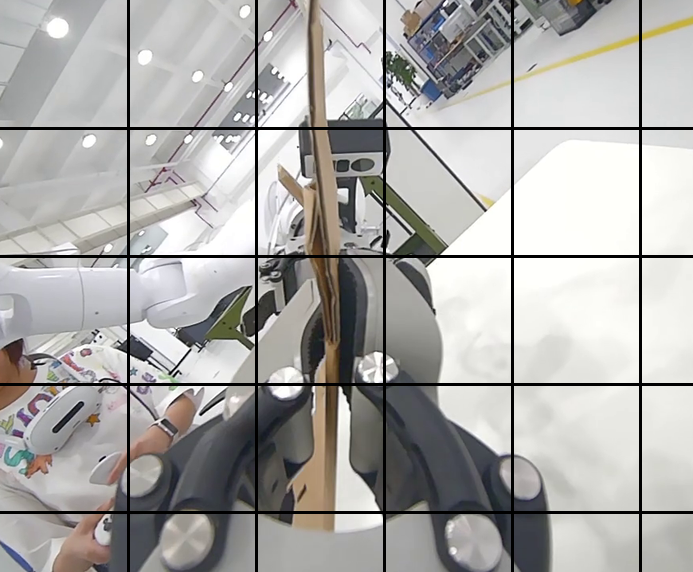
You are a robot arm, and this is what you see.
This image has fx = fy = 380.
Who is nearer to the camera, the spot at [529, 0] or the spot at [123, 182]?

The spot at [529, 0].

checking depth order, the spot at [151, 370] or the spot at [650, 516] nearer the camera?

The spot at [650, 516].

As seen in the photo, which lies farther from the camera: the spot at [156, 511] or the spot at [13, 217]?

The spot at [13, 217].

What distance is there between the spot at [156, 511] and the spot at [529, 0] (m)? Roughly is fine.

Approx. 3.2 meters.

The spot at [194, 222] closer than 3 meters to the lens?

No.

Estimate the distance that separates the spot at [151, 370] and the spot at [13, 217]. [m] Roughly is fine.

Approx. 5.0 meters.

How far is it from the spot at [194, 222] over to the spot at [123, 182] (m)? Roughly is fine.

Approx. 1.2 meters.

